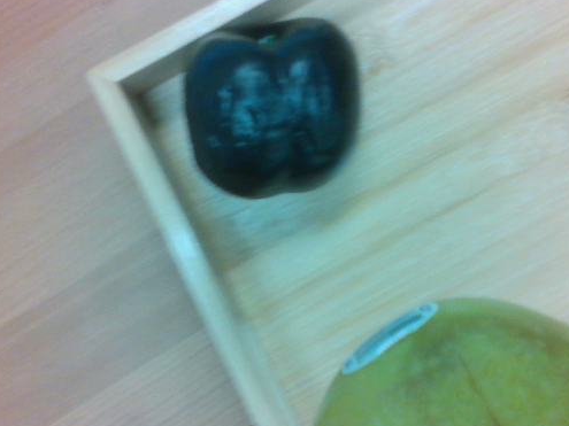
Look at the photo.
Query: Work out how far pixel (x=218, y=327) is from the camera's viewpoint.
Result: Approx. 8.6 inches
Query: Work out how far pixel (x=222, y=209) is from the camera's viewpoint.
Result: Approx. 9.5 inches
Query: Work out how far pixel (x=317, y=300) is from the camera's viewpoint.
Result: Approx. 9.4 inches
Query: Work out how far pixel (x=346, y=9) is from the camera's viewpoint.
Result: Approx. 9.5 inches
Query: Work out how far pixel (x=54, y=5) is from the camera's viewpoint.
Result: Approx. 10.3 inches
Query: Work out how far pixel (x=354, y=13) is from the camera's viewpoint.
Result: Approx. 9.5 inches
